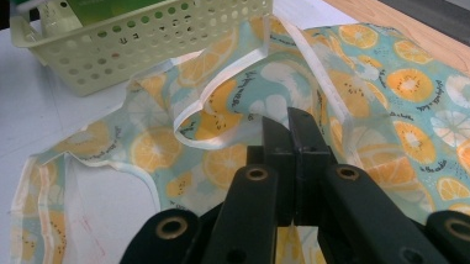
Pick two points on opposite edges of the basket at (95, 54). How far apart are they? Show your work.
Actual size ≈ 27.0 cm
Edge pixels: (36, 55), (271, 2)
Size in pixels = √((271 - 36)² + (55 - 2)²) = 241 px
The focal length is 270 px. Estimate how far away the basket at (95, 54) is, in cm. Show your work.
Depth = focal length · actual size / size in pixels = 270 · 27.0 / 241 = 30.2 cm
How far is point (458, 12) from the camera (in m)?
1.403
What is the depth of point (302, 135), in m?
0.089
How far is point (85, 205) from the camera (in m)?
0.233
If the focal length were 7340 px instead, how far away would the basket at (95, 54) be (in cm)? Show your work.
Depth = focal length · actual size / size in pixels = 7340 · 27.0 / 241 = 822.3 cm
